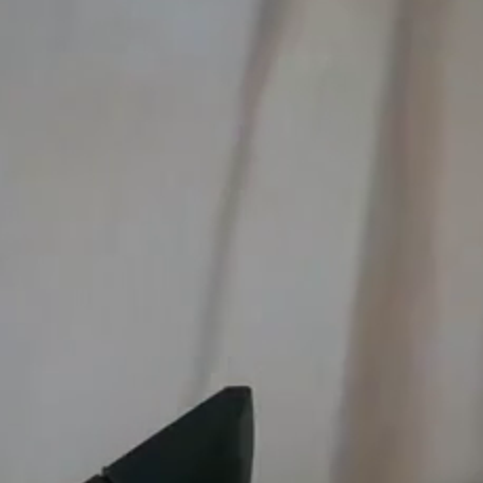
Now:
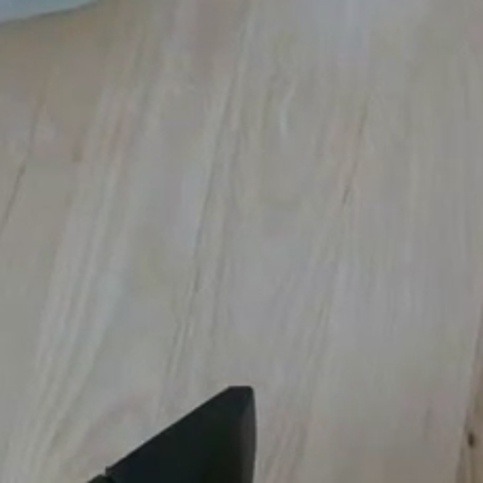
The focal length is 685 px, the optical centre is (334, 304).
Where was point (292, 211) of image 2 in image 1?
out of view
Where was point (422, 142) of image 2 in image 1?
[141, 193]
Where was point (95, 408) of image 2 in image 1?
out of view
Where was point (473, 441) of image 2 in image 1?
out of view
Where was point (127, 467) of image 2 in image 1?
on the gripper
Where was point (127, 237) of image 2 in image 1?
out of view
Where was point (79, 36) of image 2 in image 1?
out of view
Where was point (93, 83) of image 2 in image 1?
out of view
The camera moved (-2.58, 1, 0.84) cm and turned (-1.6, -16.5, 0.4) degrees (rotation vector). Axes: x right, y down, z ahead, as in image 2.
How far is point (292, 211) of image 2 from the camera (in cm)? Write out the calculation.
Same point in image 1: out of view, so can't triangulate
Depth by eye ≈ 22.0 cm
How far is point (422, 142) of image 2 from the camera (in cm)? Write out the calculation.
Same point in image 1: (141, 193)
Lens distortion: small
Corrected for the turn = (141, 193) rotated by (1.6, 16.5, -0.4) degrees = (342, 178)
Disparity in x = 342 - 422 = -80 px
Pixels from centre = 342 - 334 = 8 px
Depth = (focal length * move right - pixels from centre * move ahead) / disparity = (685 * (-2.58) - 8 * 0.84) / (-80) = (-1767.3 - 6.72) / (-80) = -1774.02 / (-80) = 22.2 cm
